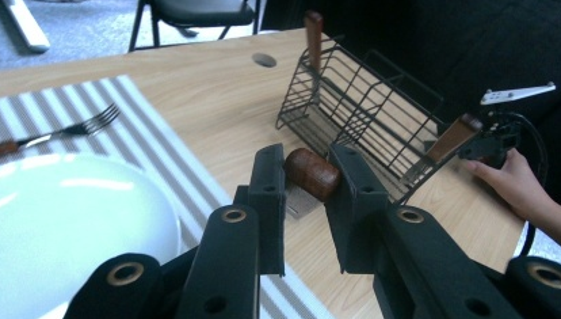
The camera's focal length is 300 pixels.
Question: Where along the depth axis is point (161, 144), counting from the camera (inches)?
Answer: 14.4 in.

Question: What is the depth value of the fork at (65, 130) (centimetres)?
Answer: 33.1 cm.

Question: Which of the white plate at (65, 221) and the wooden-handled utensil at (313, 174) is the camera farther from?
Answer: The white plate.

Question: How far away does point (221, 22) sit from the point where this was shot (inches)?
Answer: 41.4 in.

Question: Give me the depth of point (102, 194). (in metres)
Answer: 0.295 m.

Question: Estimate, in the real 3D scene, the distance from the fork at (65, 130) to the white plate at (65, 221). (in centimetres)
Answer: 11.8 cm.

